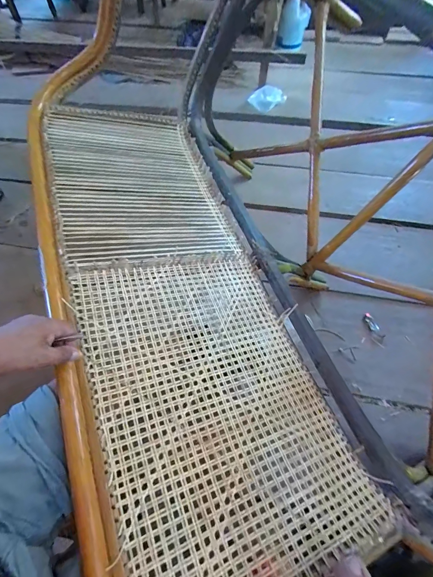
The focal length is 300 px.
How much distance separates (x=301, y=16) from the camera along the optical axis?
1692mm

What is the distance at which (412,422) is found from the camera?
75.2 centimetres

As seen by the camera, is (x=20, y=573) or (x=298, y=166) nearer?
(x=20, y=573)

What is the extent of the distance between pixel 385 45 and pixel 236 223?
2.18 m

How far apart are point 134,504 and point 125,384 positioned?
143mm

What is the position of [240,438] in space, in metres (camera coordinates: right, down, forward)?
(0.034, 0.215, 0.425)

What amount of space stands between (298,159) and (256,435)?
1.02 meters

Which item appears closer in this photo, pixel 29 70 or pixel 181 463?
pixel 181 463

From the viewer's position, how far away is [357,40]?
1.90 meters

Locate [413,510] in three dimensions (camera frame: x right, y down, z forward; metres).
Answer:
(0.276, 0.311, 0.416)

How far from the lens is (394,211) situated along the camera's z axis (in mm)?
1090

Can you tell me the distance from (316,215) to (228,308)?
0.41 m

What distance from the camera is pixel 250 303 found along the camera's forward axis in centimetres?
58.9

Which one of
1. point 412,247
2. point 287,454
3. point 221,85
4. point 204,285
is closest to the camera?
point 287,454

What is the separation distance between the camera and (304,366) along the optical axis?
0.54 metres

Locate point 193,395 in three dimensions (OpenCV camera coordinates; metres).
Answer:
(-0.035, 0.160, 0.443)

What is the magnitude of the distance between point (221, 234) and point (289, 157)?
636 mm

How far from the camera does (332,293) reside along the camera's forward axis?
3.135ft

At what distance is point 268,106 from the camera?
1.46 metres

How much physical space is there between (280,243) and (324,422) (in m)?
0.70

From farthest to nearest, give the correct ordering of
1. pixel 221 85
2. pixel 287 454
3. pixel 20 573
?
pixel 221 85 → pixel 287 454 → pixel 20 573

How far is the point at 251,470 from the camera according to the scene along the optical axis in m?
0.40

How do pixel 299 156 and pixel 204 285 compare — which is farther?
pixel 299 156
